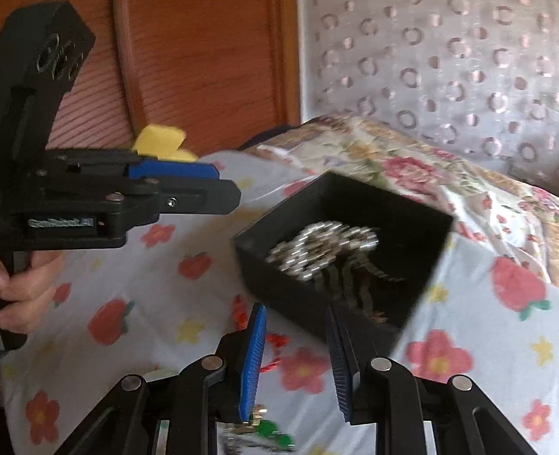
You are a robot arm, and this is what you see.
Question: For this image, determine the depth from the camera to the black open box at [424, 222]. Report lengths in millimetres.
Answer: 202 mm

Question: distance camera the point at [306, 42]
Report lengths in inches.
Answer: 71.3 in

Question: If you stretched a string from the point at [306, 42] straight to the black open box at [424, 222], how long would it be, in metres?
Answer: 2.201 m

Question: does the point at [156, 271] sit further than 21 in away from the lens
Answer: no

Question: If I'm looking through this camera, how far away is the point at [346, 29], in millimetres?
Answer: 1558 mm

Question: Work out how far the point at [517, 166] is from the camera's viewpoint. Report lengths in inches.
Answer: 50.1 in

